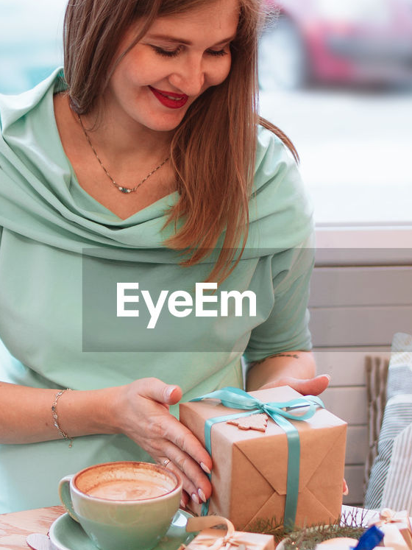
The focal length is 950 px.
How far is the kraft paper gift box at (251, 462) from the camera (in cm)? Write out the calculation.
Endpoints: (181, 423), (346, 424)
Actual span ~ 18.3 cm
Apparent span = sqrt((346 - 181)**2 + (424 - 423)**2) = 165 px
Depth = focal length * actual span / apparent span = 950 * 18.3 / 165 = 105.4 cm
